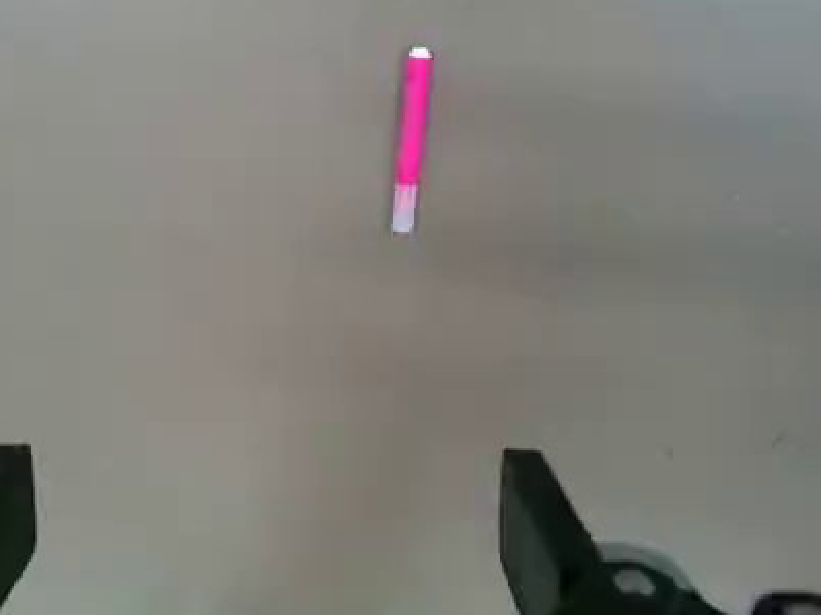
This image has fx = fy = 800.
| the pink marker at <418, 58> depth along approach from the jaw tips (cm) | 41.2 |
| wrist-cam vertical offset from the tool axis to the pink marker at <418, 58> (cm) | 9.9 up |
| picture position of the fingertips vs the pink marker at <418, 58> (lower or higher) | lower |
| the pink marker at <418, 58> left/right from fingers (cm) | 7.3 to the right |
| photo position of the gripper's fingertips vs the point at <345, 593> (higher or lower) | higher |
